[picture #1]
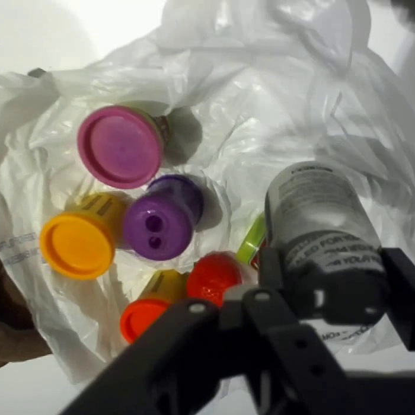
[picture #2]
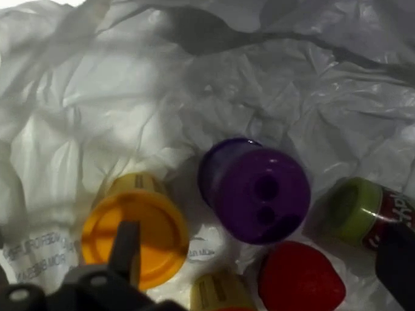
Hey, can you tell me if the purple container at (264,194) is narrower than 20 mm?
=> no
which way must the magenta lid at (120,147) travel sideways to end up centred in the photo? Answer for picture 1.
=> right
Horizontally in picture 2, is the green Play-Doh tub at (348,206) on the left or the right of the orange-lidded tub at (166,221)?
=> right
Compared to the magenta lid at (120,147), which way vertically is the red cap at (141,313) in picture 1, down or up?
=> down
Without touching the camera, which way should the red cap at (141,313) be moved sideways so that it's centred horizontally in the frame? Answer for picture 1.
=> right
